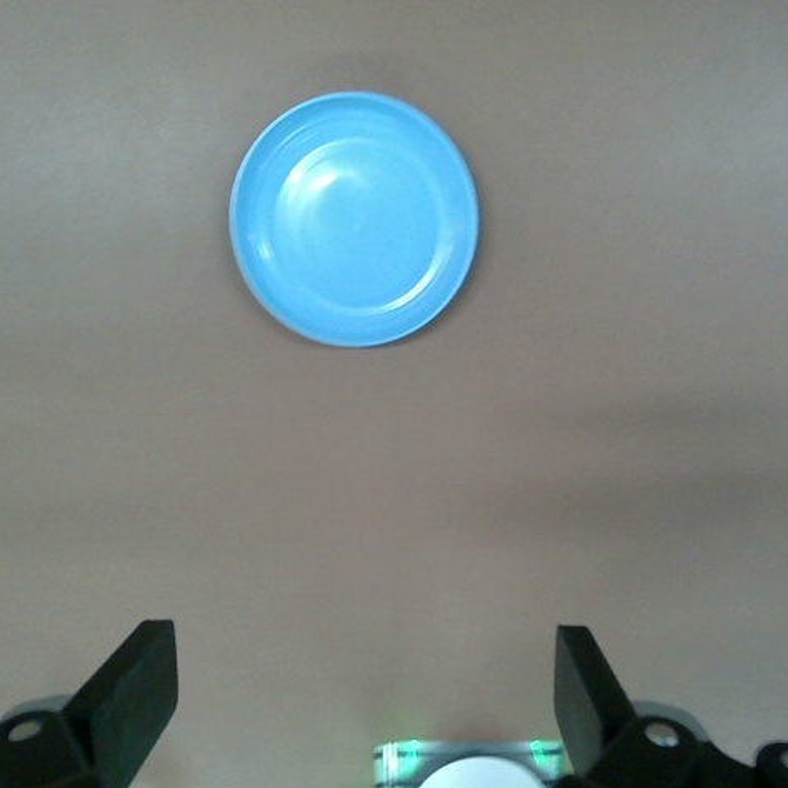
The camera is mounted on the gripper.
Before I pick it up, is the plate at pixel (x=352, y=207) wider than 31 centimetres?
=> No
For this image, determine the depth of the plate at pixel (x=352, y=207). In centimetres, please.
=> Around 53.5 centimetres
